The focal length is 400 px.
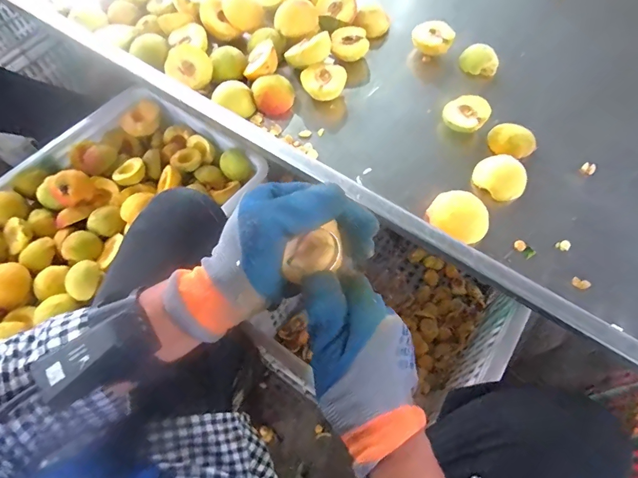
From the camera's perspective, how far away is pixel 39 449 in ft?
0.917

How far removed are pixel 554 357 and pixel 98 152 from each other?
2.610 ft

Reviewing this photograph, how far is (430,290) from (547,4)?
20.94 inches

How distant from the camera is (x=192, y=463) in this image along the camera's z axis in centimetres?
37.4

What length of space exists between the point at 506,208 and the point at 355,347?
1.029ft

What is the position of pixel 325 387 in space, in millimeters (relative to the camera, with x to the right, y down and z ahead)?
(4, 101, 275)

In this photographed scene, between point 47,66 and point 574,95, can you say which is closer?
point 574,95

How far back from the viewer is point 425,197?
1.616ft

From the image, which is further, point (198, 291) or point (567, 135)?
point (567, 135)

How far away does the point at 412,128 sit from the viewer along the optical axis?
0.540 meters

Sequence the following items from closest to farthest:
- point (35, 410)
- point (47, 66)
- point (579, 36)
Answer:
point (35, 410), point (579, 36), point (47, 66)

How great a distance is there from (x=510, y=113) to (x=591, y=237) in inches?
7.93

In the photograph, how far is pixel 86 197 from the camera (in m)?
0.668

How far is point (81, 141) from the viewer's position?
0.717m

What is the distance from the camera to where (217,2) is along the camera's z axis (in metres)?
0.612

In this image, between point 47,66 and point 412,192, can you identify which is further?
point 47,66

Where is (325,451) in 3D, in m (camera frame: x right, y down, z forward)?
(0.011, 0.376, 0.714)

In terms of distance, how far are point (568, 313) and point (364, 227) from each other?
22.2 cm

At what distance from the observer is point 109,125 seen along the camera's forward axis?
761 millimetres

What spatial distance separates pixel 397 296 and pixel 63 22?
0.723 meters

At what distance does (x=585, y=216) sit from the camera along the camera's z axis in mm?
467

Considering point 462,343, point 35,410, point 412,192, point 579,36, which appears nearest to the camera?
point 35,410

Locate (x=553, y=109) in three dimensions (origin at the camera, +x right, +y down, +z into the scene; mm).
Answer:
(319, -177, 550)
